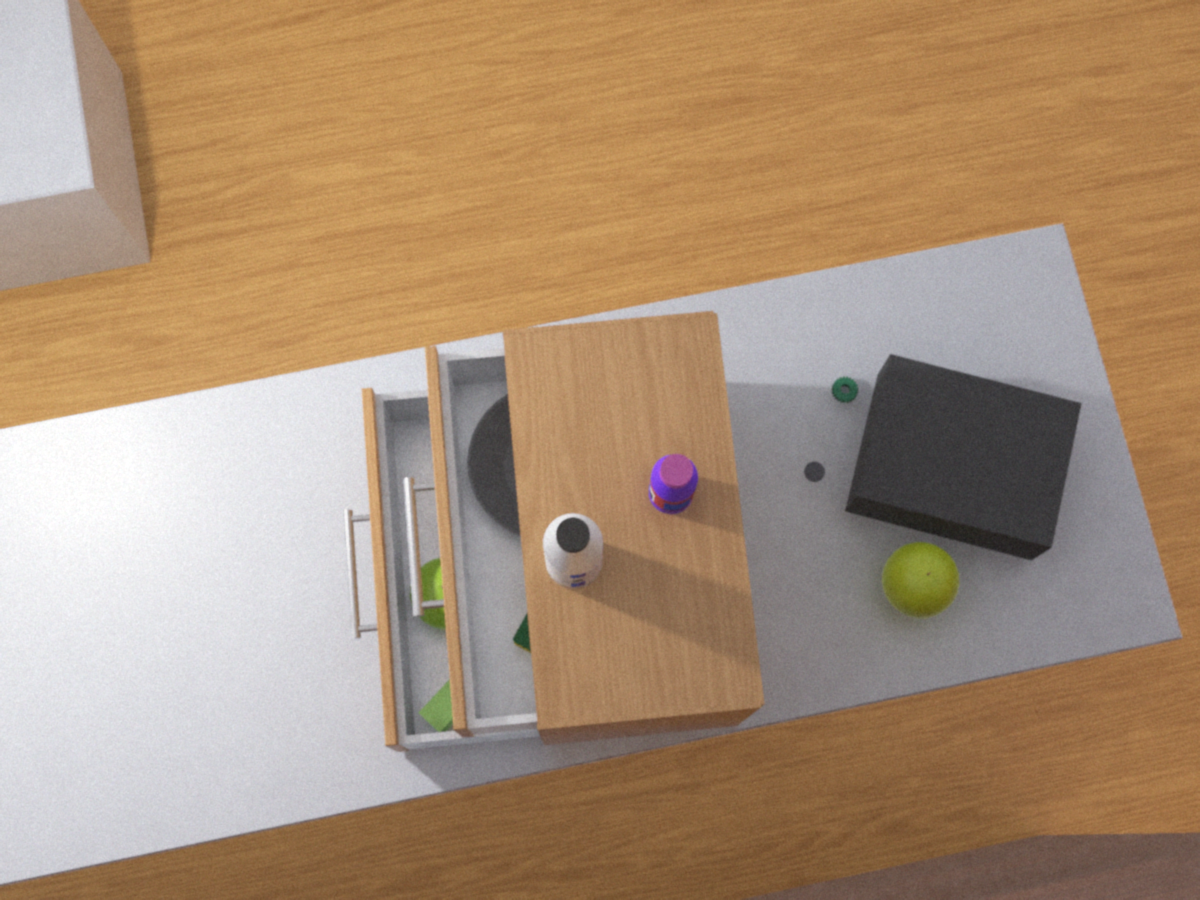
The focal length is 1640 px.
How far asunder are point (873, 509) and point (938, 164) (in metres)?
1.229

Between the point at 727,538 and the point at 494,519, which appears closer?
the point at 727,538

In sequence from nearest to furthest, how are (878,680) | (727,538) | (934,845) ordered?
(727,538) < (878,680) < (934,845)

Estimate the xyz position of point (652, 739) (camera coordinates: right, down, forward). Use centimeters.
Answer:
(5.7, 31.7, 179.7)

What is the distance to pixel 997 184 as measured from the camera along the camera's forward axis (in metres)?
2.857

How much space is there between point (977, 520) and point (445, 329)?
1250mm

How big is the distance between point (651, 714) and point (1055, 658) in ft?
1.745

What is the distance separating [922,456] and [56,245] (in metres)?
1.550

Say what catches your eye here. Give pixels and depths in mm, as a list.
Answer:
- bottle (573, 551): 1440 mm

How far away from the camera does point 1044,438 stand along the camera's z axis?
179.2cm

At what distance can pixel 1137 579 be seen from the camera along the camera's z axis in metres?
1.842

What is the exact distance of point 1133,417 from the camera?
2.761 m

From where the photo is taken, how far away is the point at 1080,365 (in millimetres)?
1900

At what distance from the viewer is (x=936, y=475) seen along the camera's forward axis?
178.1 centimetres

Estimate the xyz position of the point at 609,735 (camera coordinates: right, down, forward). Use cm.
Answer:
(1.0, 30.3, 174.0)

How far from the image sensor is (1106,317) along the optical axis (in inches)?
110.32

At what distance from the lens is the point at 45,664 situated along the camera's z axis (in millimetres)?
1810

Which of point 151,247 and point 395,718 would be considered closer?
point 395,718
